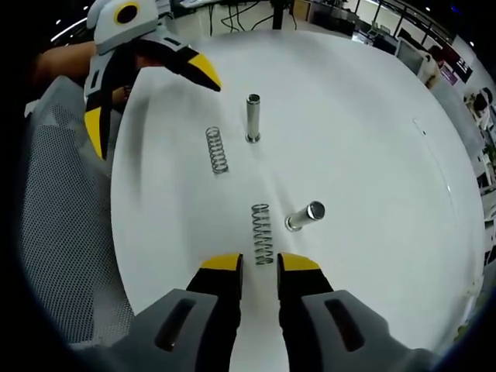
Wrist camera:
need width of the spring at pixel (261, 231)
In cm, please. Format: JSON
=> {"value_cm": 1.7}
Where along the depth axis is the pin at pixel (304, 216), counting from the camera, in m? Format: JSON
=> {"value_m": 0.097}
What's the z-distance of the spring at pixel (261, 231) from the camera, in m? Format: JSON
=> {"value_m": 0.140}
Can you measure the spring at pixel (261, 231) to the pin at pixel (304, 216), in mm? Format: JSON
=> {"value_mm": 54}
